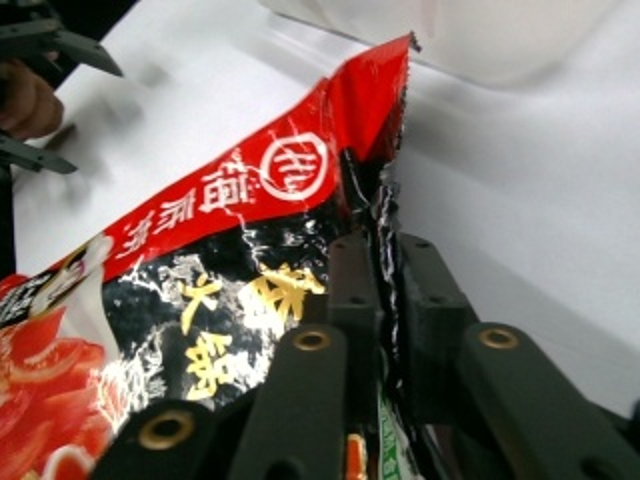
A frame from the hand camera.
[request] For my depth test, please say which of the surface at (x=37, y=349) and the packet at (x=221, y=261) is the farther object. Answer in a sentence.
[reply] Of the surface at (x=37, y=349) and the packet at (x=221, y=261), the one sitting further away is the surface at (x=37, y=349).
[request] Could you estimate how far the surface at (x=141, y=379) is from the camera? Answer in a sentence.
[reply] From the lens, the surface at (x=141, y=379) is about 120 mm away.
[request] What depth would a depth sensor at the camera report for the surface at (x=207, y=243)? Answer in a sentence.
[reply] Looking through the camera, the surface at (x=207, y=243) is about 134 mm away.
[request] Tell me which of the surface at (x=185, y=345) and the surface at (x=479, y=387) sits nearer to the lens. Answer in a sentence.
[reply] Of the surface at (x=185, y=345) and the surface at (x=479, y=387), the one in front from the camera's view is the surface at (x=479, y=387).
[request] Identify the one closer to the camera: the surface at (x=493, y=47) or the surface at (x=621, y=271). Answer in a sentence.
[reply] From the camera's viewpoint, the closer of the surface at (x=493, y=47) and the surface at (x=621, y=271) is the surface at (x=621, y=271).
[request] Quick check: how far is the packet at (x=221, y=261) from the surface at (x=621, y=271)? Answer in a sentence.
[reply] As the crow flies, the packet at (x=221, y=261) to the surface at (x=621, y=271) is 105 mm.
